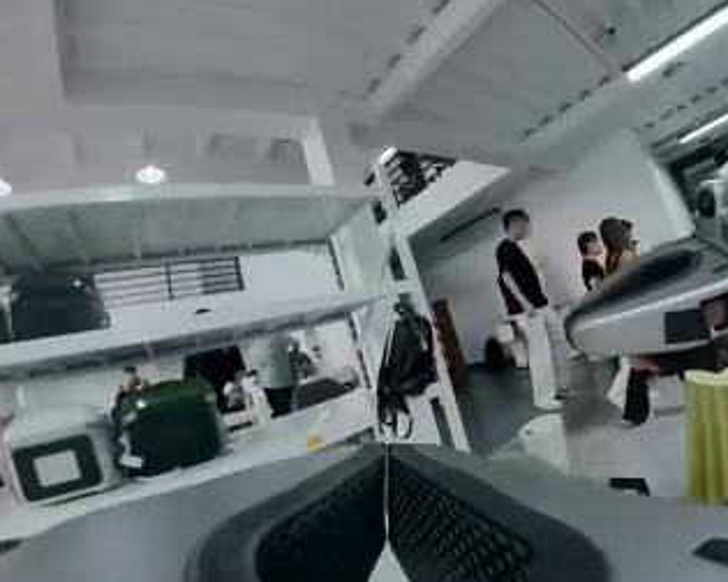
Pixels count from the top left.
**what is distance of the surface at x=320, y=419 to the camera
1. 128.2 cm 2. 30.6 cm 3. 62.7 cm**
1. 128.2 cm

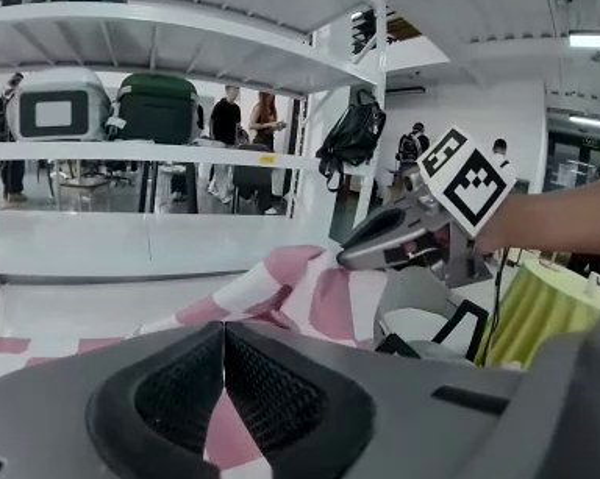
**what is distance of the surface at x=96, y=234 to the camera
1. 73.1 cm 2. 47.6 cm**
1. 73.1 cm

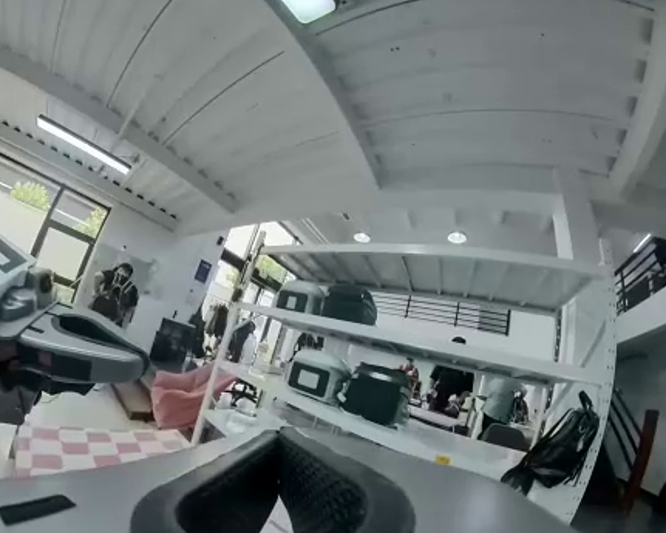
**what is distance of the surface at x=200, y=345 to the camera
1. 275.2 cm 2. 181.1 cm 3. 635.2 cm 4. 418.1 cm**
4. 418.1 cm

